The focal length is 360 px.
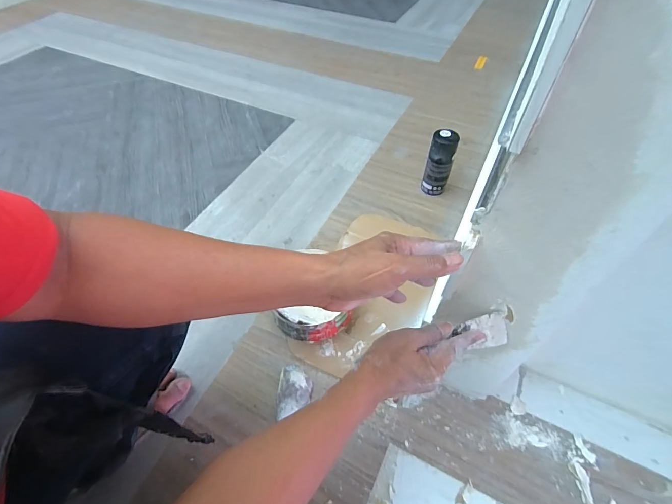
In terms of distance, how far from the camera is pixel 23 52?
1464 mm

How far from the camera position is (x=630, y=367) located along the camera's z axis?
0.547 meters

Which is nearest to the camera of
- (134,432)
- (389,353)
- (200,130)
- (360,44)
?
(389,353)

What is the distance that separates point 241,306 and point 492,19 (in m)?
1.868

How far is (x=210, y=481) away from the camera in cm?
33.5

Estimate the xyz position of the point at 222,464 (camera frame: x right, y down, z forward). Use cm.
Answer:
(-11.0, 20.6, 34.7)

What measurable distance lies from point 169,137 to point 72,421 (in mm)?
1052

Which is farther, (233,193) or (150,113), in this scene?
(150,113)

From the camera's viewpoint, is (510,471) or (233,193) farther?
(233,193)

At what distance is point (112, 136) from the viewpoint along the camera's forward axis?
113.6cm

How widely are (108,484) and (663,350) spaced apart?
0.847m

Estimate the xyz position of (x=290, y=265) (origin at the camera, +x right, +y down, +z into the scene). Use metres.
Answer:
(-0.041, 0.012, 0.322)

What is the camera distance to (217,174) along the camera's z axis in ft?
3.304

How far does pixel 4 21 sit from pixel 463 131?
2.100 metres

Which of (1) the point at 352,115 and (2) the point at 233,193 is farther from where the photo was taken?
(1) the point at 352,115

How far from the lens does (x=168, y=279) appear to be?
303 mm

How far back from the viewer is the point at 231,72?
1.369 metres

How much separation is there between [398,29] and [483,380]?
154.8 cm

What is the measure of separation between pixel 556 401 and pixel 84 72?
1.824 m

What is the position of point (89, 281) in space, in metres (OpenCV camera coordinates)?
(-0.199, 0.024, 0.289)

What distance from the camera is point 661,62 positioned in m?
0.213

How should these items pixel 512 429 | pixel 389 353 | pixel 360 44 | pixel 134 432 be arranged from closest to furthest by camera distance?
pixel 389 353, pixel 134 432, pixel 512 429, pixel 360 44

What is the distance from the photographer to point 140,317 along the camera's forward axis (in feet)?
1.051
